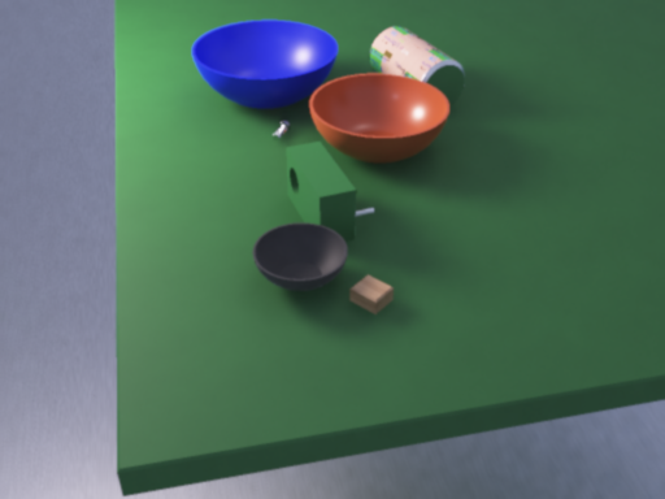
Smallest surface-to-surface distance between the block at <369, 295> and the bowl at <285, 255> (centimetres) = 1.6
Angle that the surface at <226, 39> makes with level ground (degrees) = 70
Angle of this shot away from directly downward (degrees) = 53
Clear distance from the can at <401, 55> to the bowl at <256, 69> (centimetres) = 5.2
